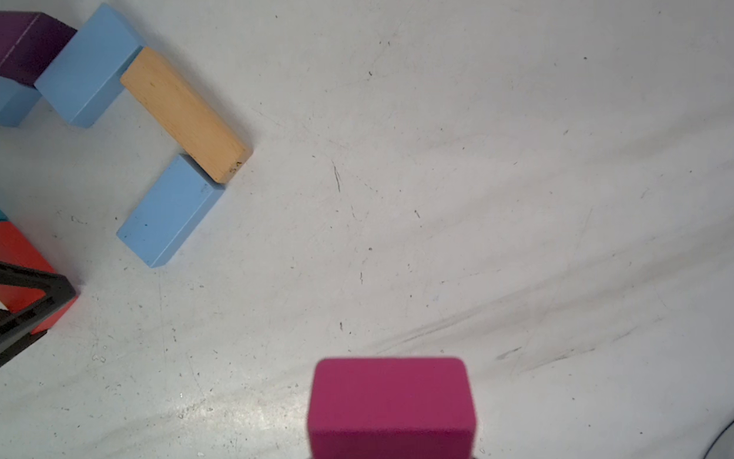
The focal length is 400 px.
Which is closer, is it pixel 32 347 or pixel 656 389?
pixel 656 389

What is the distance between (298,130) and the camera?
9.58 inches

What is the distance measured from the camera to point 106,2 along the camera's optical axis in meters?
0.25

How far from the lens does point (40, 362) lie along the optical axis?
269 millimetres

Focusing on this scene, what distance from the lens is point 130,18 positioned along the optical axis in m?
0.25

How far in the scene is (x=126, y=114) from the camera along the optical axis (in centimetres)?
25.3

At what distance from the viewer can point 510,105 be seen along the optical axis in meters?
0.23

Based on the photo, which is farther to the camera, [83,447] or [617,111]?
[83,447]

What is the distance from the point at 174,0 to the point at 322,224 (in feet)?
0.48

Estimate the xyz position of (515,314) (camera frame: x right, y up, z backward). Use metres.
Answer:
(0.093, -0.050, -0.238)

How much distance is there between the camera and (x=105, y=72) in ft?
0.78

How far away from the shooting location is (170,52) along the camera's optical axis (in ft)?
0.81

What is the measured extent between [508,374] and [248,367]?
167 millimetres

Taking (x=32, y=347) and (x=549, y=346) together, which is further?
(x=32, y=347)

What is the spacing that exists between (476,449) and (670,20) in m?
0.27

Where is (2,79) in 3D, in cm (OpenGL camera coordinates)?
(-20.4, 7.8, -24.3)

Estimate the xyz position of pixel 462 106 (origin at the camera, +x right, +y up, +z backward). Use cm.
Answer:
(5.7, 6.7, -23.3)

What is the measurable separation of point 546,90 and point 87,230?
0.955ft

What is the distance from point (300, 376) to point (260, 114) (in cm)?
15.3

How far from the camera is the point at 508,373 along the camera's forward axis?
0.789ft

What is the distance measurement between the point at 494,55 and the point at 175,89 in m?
0.18
